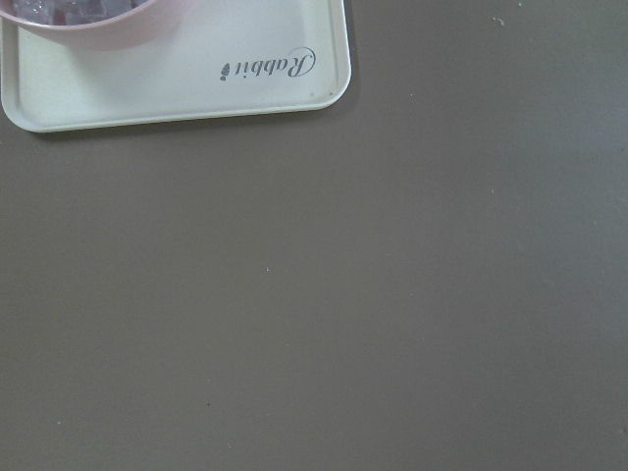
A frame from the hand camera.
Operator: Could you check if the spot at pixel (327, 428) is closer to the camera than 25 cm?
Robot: no
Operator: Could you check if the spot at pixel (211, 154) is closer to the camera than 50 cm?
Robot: yes
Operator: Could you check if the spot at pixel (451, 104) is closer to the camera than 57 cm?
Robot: yes
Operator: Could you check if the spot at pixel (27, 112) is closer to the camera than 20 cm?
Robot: no
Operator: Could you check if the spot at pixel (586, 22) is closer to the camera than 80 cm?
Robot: yes
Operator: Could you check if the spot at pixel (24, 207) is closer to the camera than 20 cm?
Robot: no
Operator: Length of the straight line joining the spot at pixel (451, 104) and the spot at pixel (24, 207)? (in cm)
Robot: 38.5 cm
